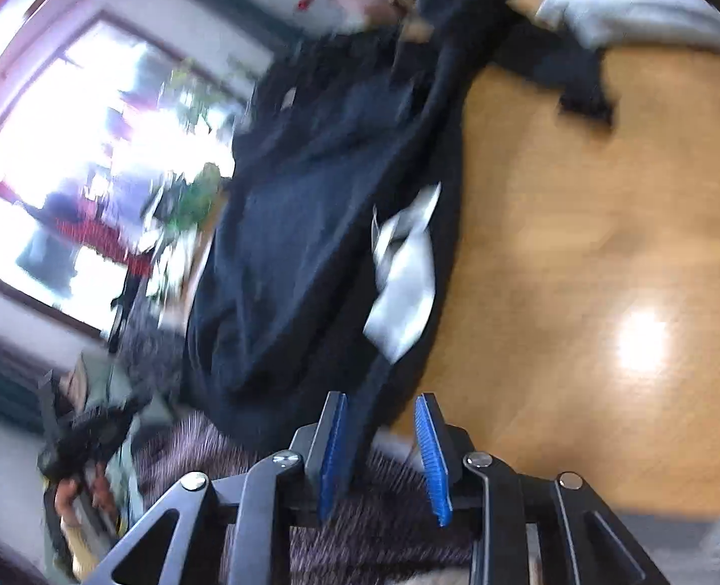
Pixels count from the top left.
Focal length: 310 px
Say which is nearer to the lens: point column 539, row 152 or point column 521, row 393. -> Point column 521, row 393
Could you estimate how far point column 414, row 367 is from the camera? A rough figure will do. -> Approx. 15 cm
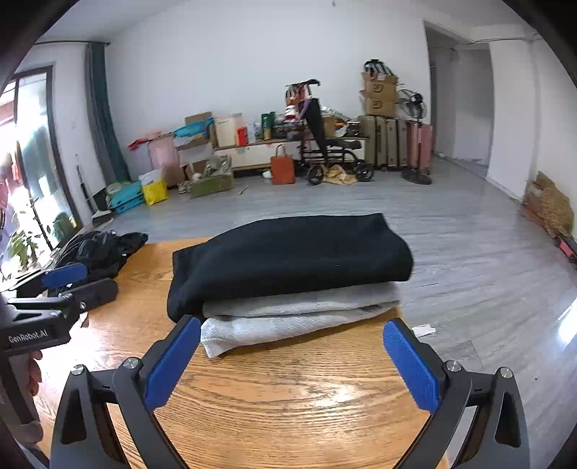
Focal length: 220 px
Say which is nearer to the lens: point column 288, row 107 or point column 163, row 280. -> Point column 163, row 280
Could you estimate how far point column 474, row 254 is from the camera? A rough figure will do. -> Approx. 103 cm
